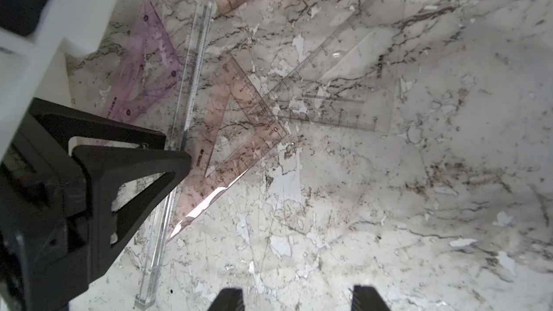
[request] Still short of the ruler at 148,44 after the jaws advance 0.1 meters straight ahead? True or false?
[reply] True
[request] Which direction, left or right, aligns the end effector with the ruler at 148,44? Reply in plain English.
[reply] Left for the ruler at 148,44.
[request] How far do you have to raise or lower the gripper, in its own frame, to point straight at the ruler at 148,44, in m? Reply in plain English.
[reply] It's 0.048 meters up.
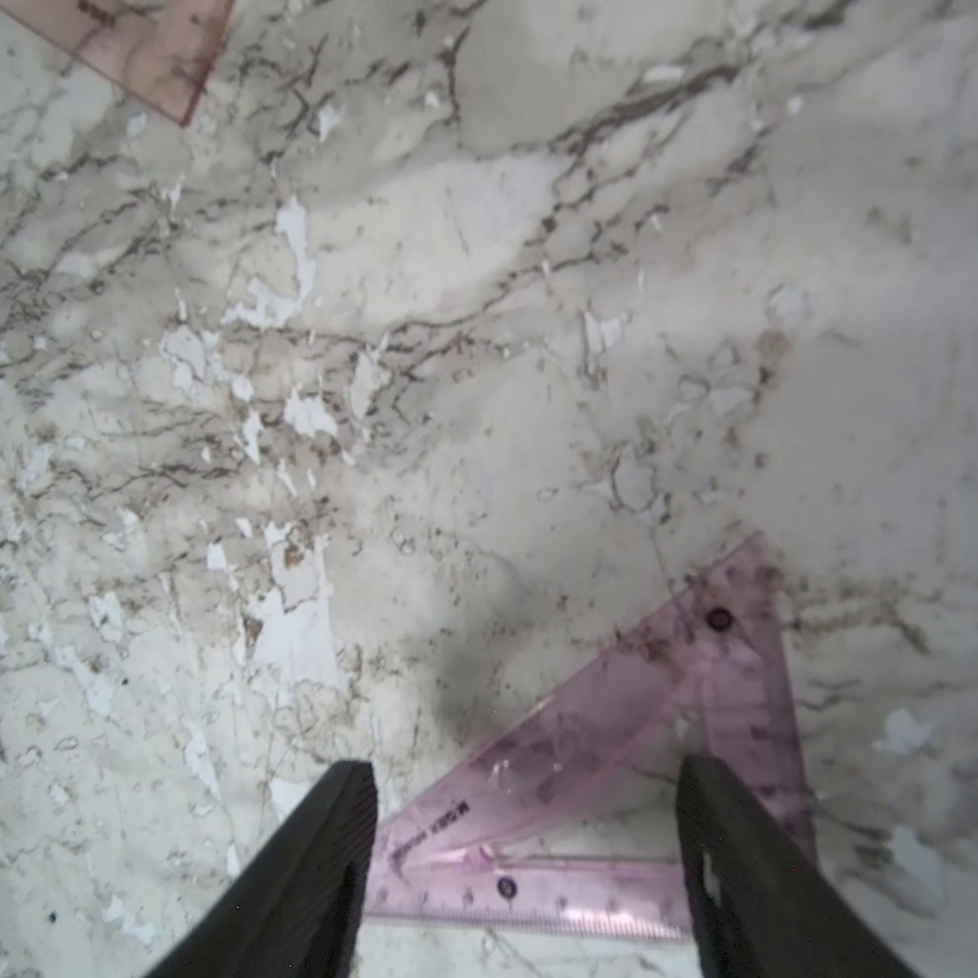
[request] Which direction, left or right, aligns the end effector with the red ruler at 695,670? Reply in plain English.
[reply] Right for the red ruler at 695,670.
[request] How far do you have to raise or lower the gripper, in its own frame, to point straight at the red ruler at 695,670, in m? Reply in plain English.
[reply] It's 0.017 meters up.
